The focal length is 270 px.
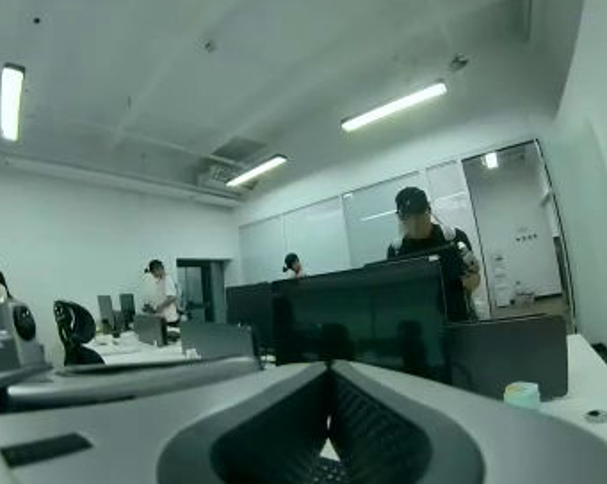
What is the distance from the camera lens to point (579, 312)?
1.984 meters

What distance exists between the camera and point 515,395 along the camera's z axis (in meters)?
0.426

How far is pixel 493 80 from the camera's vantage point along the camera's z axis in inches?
91.95

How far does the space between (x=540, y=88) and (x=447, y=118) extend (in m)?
1.137

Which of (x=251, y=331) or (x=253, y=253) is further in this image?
(x=253, y=253)

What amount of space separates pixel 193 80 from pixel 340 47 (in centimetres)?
175.9

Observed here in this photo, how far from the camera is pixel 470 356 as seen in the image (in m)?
0.649

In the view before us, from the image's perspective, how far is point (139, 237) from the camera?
4.226 meters

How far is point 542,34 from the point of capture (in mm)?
1686

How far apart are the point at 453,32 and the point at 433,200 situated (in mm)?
1953

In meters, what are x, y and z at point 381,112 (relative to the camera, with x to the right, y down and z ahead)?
(0.789, -1.344, 2.528)

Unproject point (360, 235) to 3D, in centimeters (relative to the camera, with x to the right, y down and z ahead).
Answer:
(75.9, -8.3, 352.9)

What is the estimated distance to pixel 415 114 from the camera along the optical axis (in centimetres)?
299.9

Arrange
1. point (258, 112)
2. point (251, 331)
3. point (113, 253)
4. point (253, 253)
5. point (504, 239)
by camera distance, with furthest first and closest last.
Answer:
point (253, 253), point (113, 253), point (258, 112), point (504, 239), point (251, 331)

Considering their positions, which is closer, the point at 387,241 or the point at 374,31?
the point at 374,31

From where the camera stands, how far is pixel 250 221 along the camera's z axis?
5.019 m

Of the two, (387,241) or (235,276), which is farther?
(235,276)

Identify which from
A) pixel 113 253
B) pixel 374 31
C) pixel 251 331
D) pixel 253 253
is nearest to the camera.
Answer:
pixel 251 331

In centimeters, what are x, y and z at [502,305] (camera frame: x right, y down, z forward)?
(234.0, 77.8, 263.5)

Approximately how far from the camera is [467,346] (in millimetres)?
657

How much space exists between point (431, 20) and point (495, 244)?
8.357 ft

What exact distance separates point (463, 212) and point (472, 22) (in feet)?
7.026

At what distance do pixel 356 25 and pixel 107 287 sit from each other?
4.839m
